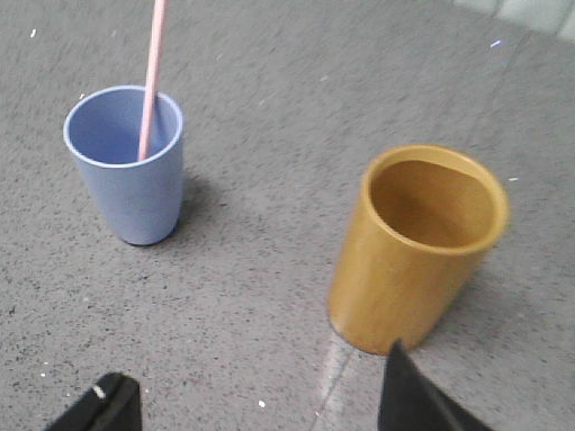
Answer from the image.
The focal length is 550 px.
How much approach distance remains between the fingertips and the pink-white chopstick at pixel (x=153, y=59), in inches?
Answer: 11.7 inches.
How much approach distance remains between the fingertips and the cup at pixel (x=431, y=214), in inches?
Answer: 10.0 inches.
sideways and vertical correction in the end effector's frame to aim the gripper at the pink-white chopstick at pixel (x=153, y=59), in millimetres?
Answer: 67 millimetres to the left, 64 millimetres up.
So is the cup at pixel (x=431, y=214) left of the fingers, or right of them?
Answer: Right.
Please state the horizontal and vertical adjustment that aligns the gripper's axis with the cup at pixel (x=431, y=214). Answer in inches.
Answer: 4.6 inches to the right, 1.2 inches down.
